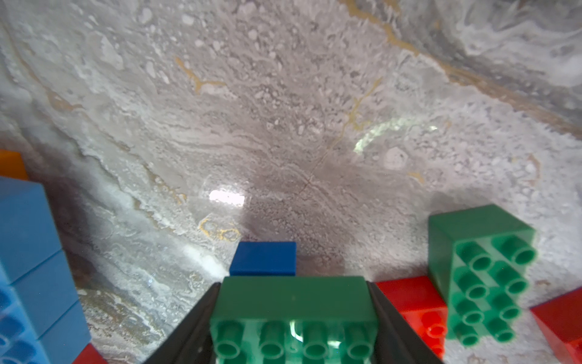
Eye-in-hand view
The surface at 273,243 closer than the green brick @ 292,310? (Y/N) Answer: N
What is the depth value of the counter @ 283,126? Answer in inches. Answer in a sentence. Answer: Along the camera's viewing axis, the counter @ 283,126 is 4 in out.
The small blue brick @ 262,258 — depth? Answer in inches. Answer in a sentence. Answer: The camera sees the small blue brick @ 262,258 at a depth of 4 in.
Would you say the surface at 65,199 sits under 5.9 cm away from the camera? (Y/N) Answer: N
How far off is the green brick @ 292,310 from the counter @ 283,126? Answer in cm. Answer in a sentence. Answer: The real-world distance between the counter @ 283,126 and the green brick @ 292,310 is approximately 7 cm.
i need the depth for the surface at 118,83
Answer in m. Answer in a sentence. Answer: From the lens, the surface at 118,83 is about 0.08 m away.
